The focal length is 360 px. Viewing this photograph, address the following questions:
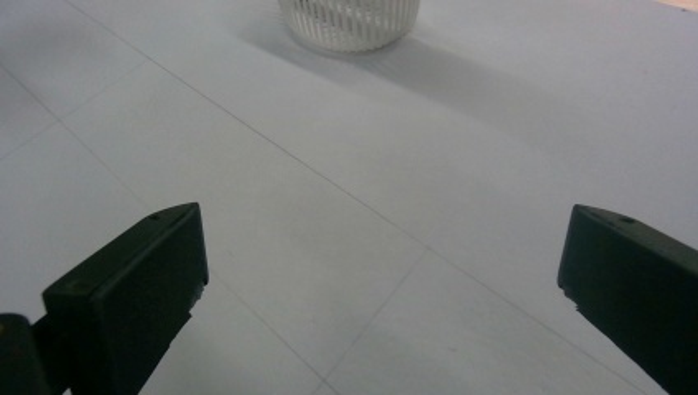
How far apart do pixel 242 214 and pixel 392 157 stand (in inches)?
4.24

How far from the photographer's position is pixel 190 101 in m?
0.294

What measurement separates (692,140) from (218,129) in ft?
1.076

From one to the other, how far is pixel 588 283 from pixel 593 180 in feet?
0.578

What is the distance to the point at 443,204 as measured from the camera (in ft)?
0.737

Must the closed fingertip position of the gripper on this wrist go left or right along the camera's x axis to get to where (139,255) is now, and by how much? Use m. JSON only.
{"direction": "left", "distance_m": 0.047}

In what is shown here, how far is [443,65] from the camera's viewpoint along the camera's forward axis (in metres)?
0.288

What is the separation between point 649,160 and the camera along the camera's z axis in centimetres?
22.8

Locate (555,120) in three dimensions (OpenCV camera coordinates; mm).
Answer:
(146, -53, 250)

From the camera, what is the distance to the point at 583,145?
23.8 centimetres

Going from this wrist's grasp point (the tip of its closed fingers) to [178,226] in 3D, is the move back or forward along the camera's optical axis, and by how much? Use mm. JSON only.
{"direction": "back", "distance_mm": 35}

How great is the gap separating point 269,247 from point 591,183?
0.674ft

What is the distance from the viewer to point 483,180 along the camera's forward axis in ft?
0.758

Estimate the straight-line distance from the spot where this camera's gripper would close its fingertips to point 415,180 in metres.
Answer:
0.130

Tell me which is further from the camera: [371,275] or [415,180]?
[415,180]

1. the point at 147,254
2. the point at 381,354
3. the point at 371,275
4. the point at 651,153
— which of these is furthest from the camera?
the point at 651,153

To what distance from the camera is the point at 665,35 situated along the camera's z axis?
0.925 ft

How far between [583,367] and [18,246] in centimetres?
34.7

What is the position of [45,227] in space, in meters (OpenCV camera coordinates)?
(-0.209, 0.021, 0.245)

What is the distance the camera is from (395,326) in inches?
7.54

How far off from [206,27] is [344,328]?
0.311m

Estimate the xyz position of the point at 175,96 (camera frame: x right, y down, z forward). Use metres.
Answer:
(-0.145, -0.085, 0.299)

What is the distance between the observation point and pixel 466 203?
224 millimetres

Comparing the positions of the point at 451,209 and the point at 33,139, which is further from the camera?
the point at 33,139

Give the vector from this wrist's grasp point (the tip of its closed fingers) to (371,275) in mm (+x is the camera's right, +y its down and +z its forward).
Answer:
(4, 39, 94)

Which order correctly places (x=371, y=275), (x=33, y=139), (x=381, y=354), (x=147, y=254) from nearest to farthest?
(x=147, y=254), (x=381, y=354), (x=371, y=275), (x=33, y=139)

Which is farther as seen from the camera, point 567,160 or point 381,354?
point 567,160
